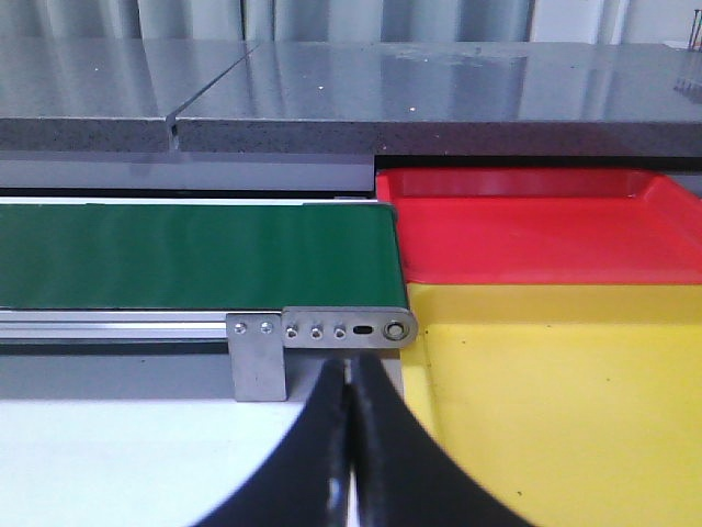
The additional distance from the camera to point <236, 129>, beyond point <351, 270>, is 9.1 inches.
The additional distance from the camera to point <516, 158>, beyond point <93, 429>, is 11.5 inches.
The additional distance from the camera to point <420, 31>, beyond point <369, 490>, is 43.0 inches.
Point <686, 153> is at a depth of 23.2 inches.
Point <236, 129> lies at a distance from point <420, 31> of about 28.4 inches.
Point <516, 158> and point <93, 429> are 19.8 inches apart.
